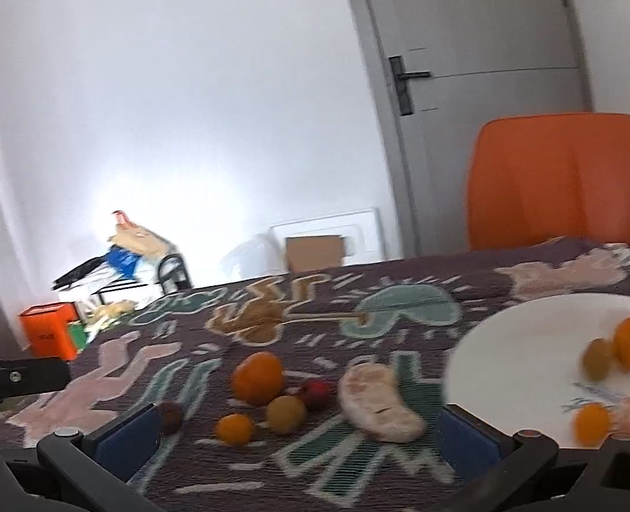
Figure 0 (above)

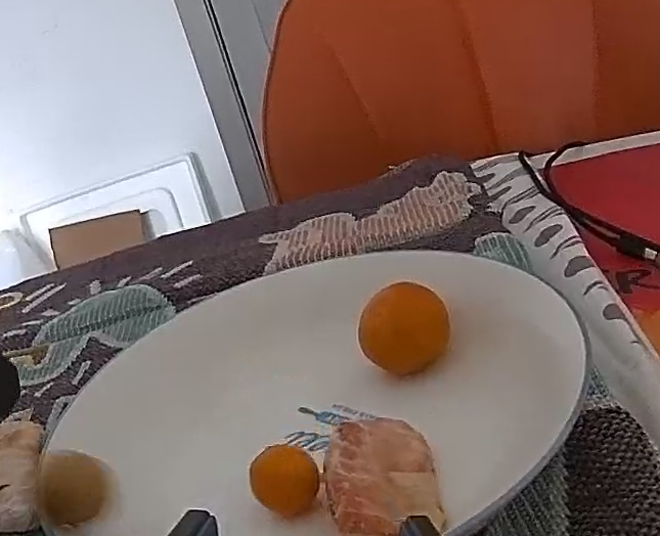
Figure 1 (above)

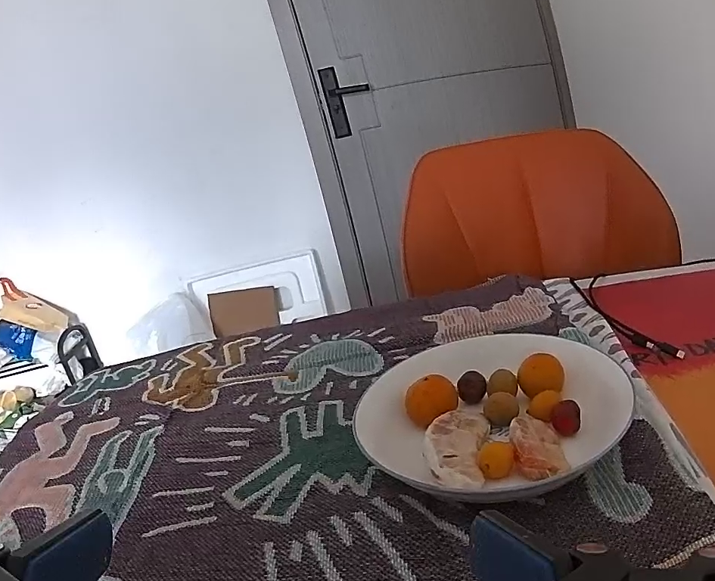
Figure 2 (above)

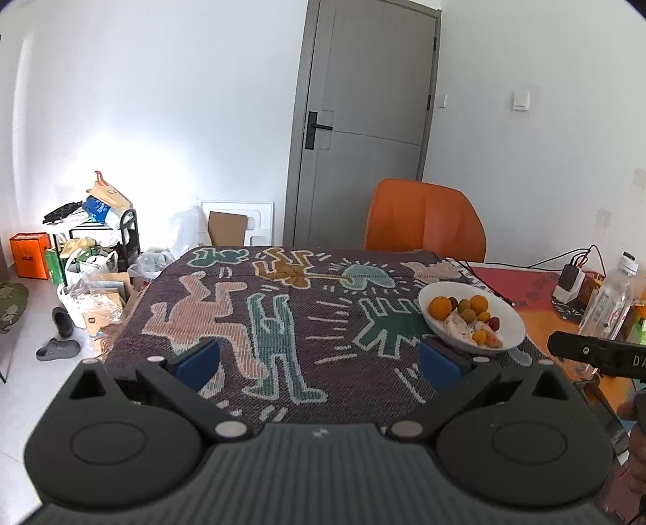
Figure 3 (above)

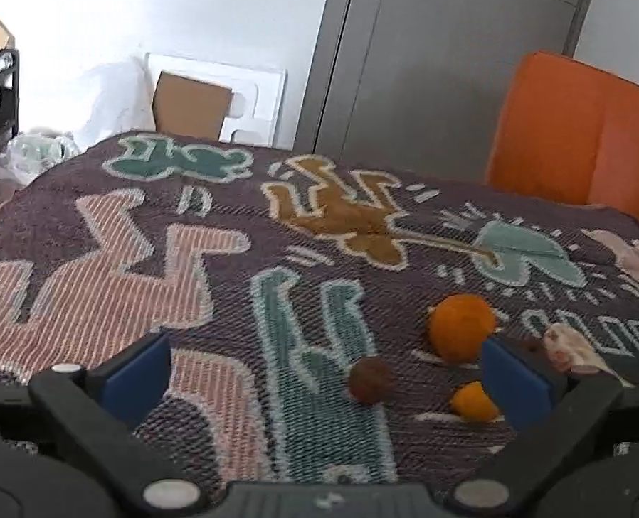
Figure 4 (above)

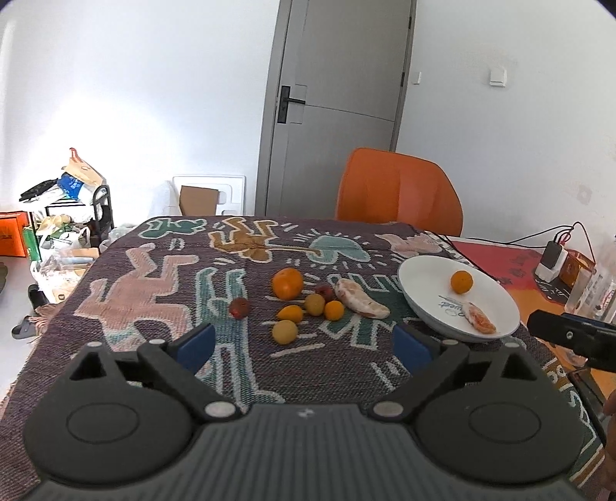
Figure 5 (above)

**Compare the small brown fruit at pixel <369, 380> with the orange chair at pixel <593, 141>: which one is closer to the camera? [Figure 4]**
The small brown fruit.

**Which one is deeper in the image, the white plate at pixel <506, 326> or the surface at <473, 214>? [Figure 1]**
The surface at <473, 214>.

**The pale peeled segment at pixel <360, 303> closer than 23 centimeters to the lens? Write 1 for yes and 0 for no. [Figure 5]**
0

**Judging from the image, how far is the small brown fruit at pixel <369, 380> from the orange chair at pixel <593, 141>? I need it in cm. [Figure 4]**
About 76 centimeters.

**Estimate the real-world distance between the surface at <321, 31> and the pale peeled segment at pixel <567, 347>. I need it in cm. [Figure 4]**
About 147 centimeters.

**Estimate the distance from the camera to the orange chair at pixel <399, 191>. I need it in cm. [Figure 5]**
About 92 centimeters.

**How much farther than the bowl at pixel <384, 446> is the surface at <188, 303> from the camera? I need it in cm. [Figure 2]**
About 146 centimeters.

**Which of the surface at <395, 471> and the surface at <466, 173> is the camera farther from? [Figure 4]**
The surface at <466, 173>.

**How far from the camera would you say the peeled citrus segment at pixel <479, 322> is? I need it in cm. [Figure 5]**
About 34 centimeters.

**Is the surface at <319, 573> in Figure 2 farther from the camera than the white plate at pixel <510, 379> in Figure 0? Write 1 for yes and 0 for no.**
1

